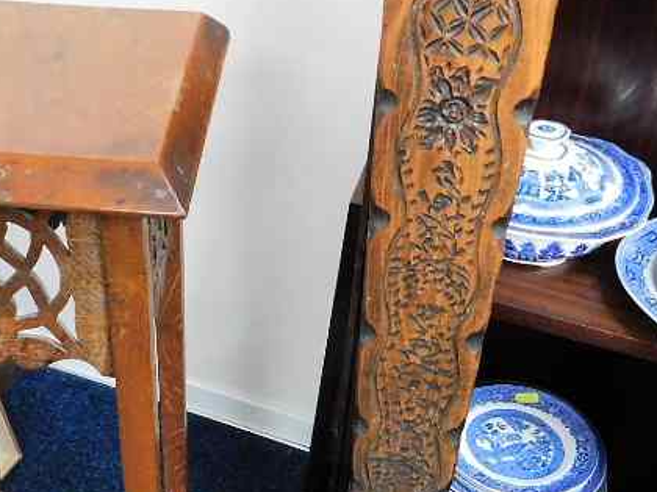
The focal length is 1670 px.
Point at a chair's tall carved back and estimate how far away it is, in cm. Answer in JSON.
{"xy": [446, 164], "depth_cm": 161.7}
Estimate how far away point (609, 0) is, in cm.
182.8
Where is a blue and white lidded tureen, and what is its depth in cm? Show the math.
Position in the image: (574, 196)
Edges: (504, 244), (632, 156)
Size in pixels = sqrt((632 - 504)**2 + (244 - 156)**2) = 155 px
Actual size ~ 16.6 cm
Distance from the camera = focal length * actual size / size in pixels = 1670 * 16.6 / 155 = 178.9 cm
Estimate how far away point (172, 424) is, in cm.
188.6
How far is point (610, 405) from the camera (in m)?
2.179
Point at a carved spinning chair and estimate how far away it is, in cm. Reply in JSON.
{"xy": [432, 278], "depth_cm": 169.9}
